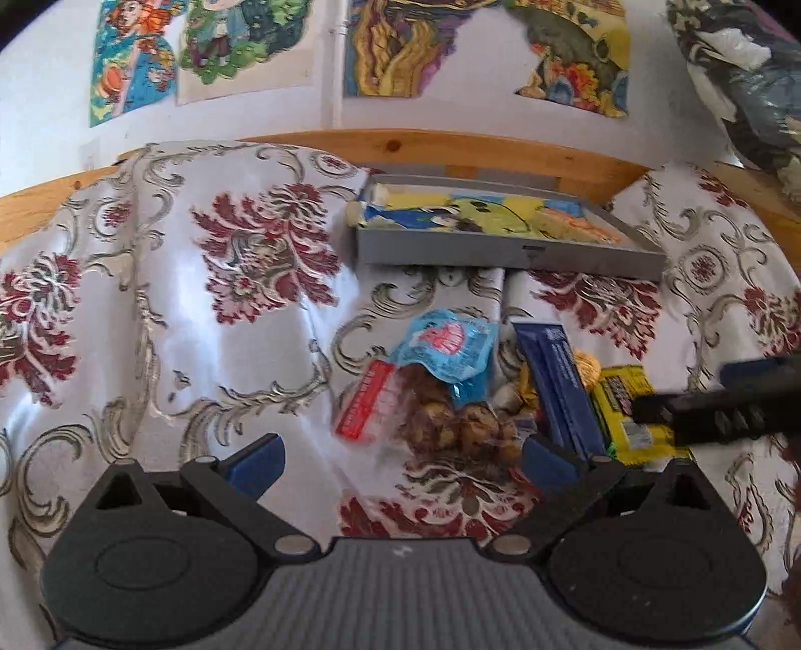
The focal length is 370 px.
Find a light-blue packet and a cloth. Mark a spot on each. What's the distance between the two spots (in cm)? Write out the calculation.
Light-blue packet: at (454, 344), depth ≈ 25.4 cm
Cloth: at (193, 308), depth ≈ 23.5 cm
Offset across the image ≈ 18.8 cm
Depth offset = 25.4 - 23.5 = 1.9 cm
Distance = √(offset across the image² + depth offset²) = √(18.8² + 1.9²) = 18.9 cm
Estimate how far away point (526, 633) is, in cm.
3.8
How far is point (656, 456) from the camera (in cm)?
17.9
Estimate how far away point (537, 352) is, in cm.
25.6
